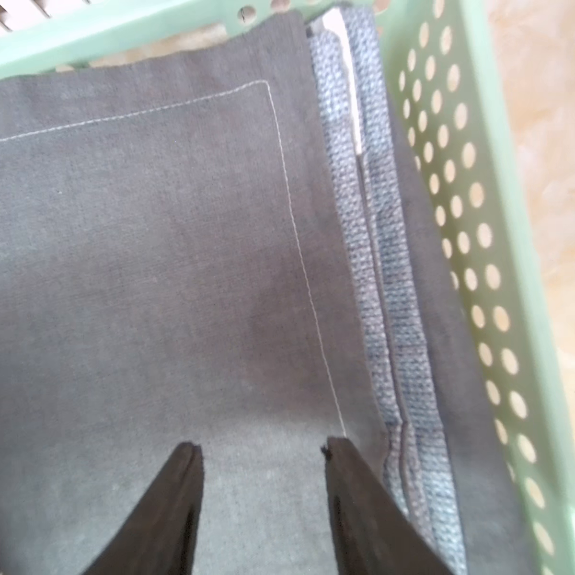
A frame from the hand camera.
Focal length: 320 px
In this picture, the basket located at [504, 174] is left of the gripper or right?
right
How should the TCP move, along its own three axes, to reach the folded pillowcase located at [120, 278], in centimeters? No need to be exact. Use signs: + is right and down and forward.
(-6, -3, 6)
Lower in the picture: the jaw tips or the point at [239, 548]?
The point at [239, 548]
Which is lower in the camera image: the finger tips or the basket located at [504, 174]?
The finger tips
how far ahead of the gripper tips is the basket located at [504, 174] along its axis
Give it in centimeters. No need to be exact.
5
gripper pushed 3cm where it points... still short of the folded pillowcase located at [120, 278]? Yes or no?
Yes
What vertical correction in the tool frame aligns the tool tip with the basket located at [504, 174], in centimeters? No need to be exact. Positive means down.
-7
